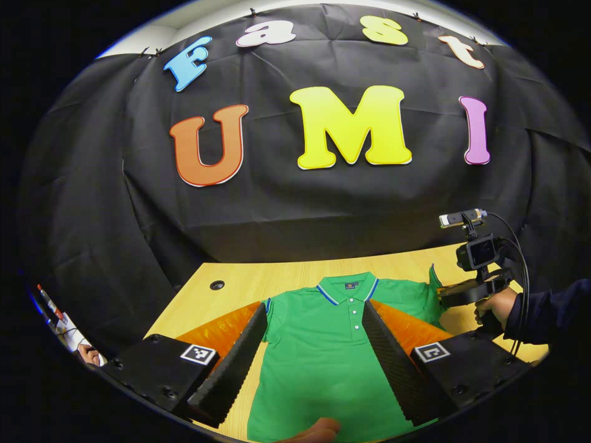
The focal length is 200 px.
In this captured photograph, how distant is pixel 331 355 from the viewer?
0.307m

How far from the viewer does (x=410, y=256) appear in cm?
58.4

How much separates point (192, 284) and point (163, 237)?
0.860 ft

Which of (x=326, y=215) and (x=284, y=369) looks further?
(x=326, y=215)

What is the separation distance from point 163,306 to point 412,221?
1.087 meters

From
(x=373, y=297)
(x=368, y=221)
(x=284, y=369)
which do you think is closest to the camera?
(x=284, y=369)

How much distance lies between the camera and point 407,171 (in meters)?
0.518

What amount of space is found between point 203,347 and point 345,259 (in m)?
0.622

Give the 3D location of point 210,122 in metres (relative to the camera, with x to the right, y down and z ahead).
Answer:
(-0.295, -0.376, 0.549)

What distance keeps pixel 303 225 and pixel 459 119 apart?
0.705 meters

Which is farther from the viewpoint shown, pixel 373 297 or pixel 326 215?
pixel 326 215

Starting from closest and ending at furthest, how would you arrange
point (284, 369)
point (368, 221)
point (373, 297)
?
point (284, 369) → point (373, 297) → point (368, 221)

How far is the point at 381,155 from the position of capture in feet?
1.683

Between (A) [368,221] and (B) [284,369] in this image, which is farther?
(A) [368,221]

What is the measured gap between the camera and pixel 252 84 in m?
0.505

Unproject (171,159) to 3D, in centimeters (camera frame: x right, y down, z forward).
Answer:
(-46.0, -25.2, 59.2)

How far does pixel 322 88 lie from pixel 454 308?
30.64 inches

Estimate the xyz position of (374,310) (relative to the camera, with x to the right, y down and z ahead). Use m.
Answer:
(0.054, 0.073, 0.120)

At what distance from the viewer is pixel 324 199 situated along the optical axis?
0.578 meters

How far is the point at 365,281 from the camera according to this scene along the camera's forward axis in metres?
0.509

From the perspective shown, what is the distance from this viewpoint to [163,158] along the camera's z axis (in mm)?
582

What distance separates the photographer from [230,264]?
708mm

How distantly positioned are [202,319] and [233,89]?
0.813 meters
